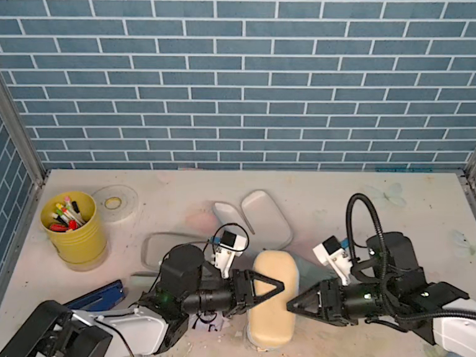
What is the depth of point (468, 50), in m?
1.003
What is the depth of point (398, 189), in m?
1.213
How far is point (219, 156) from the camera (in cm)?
123.8
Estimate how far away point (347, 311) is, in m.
0.734
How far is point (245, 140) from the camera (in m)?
1.195
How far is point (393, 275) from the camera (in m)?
0.668
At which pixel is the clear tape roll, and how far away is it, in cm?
(115, 203), 116.5 cm
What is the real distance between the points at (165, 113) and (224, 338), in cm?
55.9
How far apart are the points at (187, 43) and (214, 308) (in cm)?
57.0
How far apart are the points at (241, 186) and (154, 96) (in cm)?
32.1
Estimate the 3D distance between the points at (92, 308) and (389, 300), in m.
0.601
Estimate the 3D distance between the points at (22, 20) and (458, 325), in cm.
97.6
